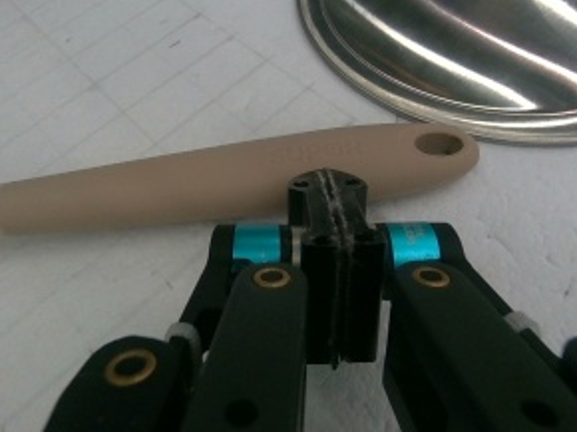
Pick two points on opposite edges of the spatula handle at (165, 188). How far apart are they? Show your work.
Real size ≈ 1.6 cm
Edges: (161, 156), (170, 223)
Size in the image = sqrt((170 - 161)^2 + (223 - 156)^2) = 68 px
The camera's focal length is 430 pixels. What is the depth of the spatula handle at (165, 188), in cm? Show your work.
Distance = focal length * real size / size in the image = 430 * 1.6 / 68 = 10.1 cm
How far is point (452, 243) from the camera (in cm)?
7.4
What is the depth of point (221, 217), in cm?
10.2
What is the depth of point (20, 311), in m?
0.112
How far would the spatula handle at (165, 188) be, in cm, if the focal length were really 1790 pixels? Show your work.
Distance = focal length * real size / size in the image = 1790 * 1.6 / 68 = 42.1 cm
